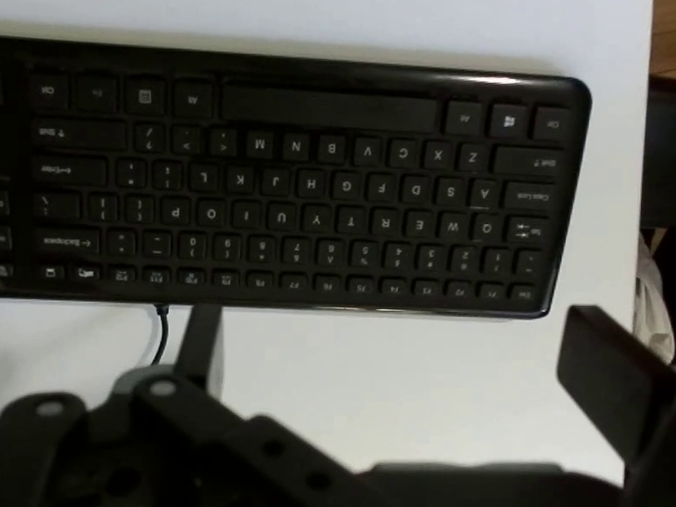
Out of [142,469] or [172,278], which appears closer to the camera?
[142,469]

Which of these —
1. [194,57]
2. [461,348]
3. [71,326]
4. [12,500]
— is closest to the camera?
[12,500]

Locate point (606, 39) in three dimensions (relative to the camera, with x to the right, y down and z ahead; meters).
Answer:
(0.140, -0.113, 0.351)

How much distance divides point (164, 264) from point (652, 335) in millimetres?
490

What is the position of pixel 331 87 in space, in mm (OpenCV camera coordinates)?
(-4, -85, 325)

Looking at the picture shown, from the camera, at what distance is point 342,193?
0.340 m

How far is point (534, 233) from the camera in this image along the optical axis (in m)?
0.365

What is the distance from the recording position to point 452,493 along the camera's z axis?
93mm

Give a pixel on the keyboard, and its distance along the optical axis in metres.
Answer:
(282,176), 0.331 metres

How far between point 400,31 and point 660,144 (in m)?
0.210

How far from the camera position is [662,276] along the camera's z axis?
716 mm

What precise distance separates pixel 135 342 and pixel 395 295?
0.520ft

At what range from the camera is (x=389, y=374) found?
1.342 feet

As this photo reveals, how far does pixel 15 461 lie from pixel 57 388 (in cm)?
32.1

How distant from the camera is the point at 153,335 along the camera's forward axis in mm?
373

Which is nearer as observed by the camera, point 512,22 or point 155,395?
point 155,395

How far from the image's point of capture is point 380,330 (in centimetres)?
39.6

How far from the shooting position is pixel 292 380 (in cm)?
40.0
